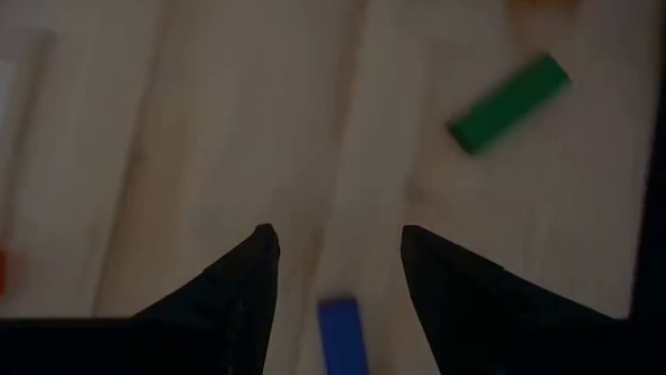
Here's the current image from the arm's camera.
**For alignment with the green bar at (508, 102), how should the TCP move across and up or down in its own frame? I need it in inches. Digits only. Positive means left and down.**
[-4.4, -0.9]

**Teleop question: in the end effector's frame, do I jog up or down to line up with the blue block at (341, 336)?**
down

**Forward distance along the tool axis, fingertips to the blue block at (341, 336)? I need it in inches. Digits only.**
2.8

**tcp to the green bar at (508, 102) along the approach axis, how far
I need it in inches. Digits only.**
5.1

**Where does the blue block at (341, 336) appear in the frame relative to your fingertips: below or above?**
below

